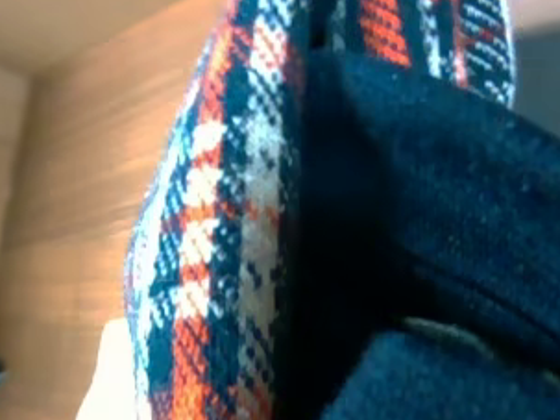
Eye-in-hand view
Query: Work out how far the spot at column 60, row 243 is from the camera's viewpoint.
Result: About 780 millimeters.
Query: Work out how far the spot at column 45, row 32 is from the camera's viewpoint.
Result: About 826 millimeters.
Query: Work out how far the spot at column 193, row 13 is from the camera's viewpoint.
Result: About 697 millimeters.
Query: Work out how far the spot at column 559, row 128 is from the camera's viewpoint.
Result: About 320 millimeters.
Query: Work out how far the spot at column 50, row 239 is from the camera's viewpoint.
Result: About 798 millimeters.
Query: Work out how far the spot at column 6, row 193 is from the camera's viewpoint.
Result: About 927 millimeters.
